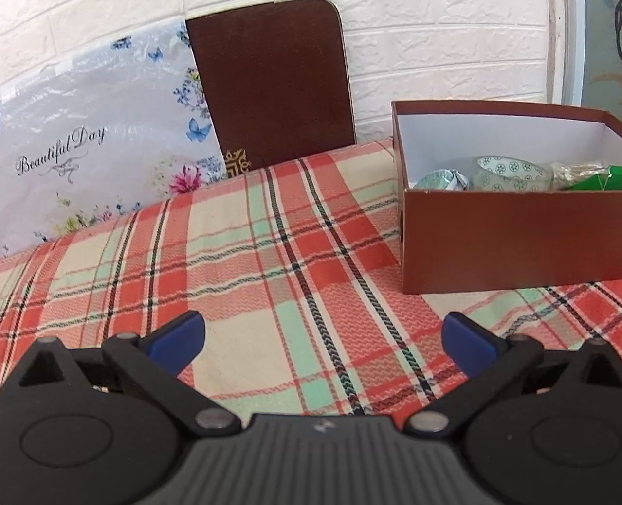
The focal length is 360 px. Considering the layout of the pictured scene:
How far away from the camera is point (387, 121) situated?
55.4 centimetres

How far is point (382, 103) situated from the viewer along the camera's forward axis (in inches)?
21.05

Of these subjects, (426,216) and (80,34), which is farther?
(80,34)

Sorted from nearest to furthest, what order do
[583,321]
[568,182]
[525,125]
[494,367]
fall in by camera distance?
[494,367] → [583,321] → [568,182] → [525,125]

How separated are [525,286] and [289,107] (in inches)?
14.90

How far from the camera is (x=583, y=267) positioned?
0.801 feet

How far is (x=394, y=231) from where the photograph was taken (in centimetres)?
35.5

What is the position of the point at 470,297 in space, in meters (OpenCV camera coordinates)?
(0.130, 0.038, 0.277)

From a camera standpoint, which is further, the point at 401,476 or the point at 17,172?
the point at 17,172

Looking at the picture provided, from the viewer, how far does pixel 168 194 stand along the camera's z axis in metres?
0.500

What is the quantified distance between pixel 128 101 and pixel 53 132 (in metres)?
0.123

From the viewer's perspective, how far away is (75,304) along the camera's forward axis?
1.113 feet

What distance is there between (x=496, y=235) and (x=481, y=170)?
11.4 centimetres

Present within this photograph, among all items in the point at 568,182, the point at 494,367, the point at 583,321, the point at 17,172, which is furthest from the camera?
the point at 17,172

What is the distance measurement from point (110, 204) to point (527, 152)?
565 millimetres

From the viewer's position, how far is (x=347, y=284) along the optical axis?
0.313 metres

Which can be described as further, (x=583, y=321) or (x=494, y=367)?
(x=583, y=321)

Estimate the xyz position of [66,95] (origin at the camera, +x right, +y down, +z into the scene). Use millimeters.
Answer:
(-332, -205, 376)

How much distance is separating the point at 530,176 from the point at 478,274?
157 millimetres

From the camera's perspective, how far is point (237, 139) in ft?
1.593

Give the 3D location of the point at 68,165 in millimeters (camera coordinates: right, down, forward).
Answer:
(-349, -119, 427)

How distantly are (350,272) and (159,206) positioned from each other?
0.294 metres

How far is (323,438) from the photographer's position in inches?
2.27
